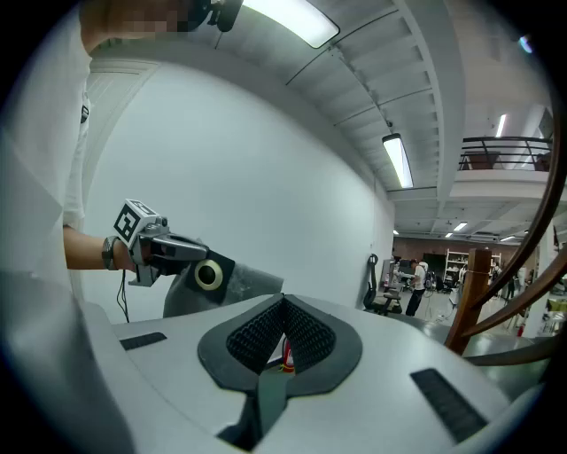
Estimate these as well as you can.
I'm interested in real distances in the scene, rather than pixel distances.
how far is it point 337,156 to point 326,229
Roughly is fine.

~83 cm

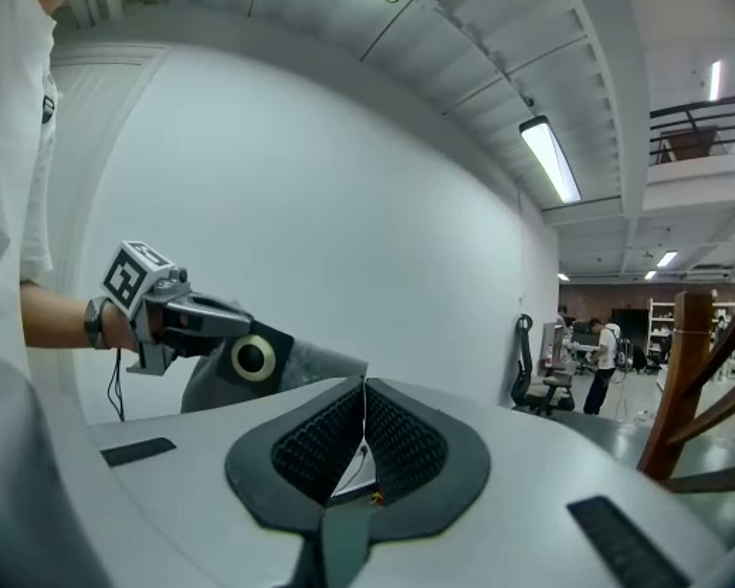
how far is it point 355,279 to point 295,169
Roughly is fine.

~53 cm

